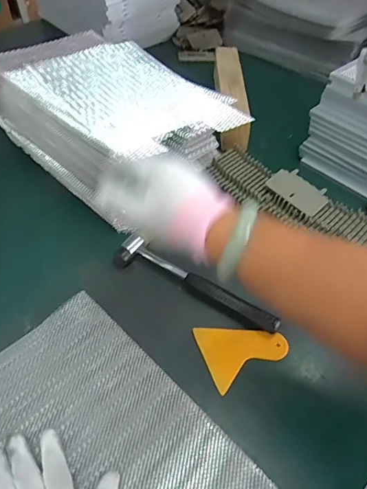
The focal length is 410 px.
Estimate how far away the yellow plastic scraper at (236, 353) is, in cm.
49.4
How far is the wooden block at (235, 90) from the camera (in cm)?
79.7
